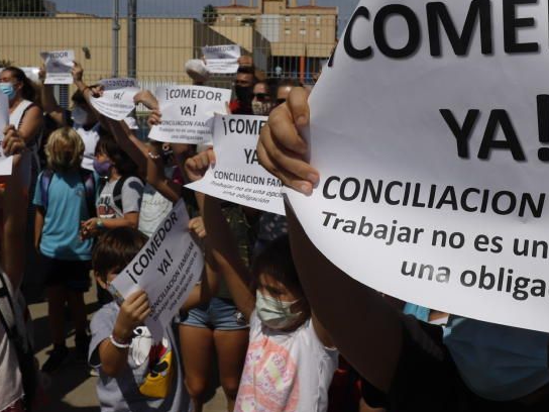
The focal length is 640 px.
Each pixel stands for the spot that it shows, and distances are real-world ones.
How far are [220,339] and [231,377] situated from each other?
0.73 feet

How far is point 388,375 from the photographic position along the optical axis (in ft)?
4.67

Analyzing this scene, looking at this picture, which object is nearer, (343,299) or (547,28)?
(547,28)

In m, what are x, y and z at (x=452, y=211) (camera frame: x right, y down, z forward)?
(0.31, 0.01, 1.10)

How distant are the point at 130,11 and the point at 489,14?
269 inches

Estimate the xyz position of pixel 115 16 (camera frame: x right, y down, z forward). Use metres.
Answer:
(-1.81, -2.16, 7.31)

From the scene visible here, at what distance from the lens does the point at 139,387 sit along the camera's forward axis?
2552 millimetres

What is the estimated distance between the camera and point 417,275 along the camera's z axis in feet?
3.59

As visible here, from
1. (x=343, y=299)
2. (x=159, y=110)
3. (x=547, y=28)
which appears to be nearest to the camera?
(x=547, y=28)

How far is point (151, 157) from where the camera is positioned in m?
4.25

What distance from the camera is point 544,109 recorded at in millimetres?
1000

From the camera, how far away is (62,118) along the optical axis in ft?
19.5

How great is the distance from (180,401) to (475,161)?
78.4 inches

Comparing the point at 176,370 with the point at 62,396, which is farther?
the point at 62,396

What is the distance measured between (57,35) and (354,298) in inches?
294

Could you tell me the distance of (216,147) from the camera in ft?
9.62

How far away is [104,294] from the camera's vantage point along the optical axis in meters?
5.71

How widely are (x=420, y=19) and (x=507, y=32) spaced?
15 cm

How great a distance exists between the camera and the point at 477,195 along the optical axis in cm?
108

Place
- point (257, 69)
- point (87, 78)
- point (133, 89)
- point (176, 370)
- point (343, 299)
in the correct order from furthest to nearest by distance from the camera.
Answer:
point (87, 78)
point (257, 69)
point (133, 89)
point (176, 370)
point (343, 299)

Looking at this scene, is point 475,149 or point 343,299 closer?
point 475,149

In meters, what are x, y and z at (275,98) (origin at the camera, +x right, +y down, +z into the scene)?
(0.01, -0.81, 4.79)

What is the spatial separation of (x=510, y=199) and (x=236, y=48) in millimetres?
5055
